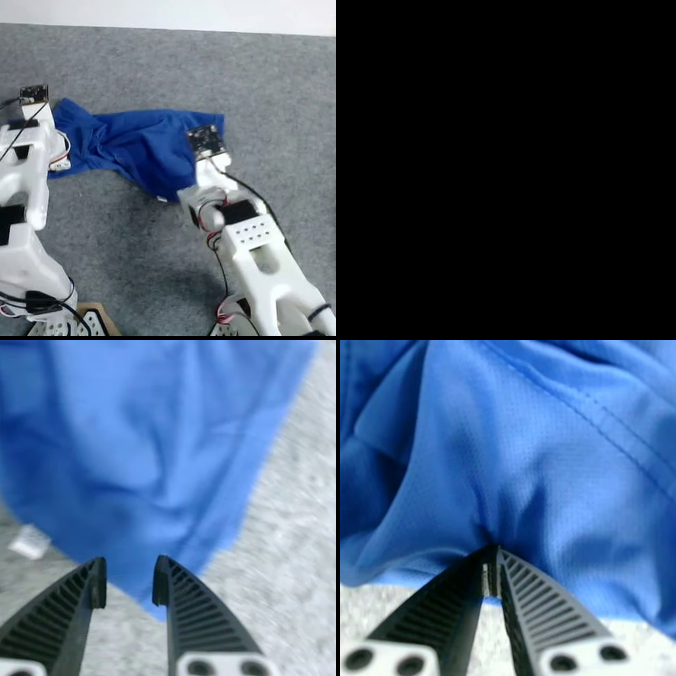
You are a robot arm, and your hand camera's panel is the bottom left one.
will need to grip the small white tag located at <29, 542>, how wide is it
1.8 centimetres
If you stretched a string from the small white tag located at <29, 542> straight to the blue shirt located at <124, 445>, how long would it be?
7.3 centimetres
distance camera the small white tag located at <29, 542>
16.9 centimetres
